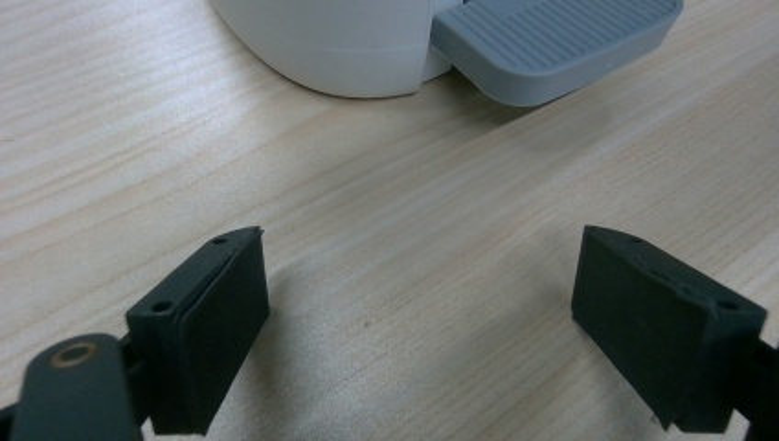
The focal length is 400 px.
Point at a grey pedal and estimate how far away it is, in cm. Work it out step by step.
Position in the image: (553, 41)
Endpoints: (441, 53), (647, 53)
Size in the image = 647 − 441 = 206 px
Real size ≈ 6.2 cm
Depth = focal length × real size / size in the image = 400 × 6.2 / 206 = 12.0 cm
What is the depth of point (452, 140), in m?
0.136
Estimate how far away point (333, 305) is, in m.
0.106
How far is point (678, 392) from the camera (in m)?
0.064
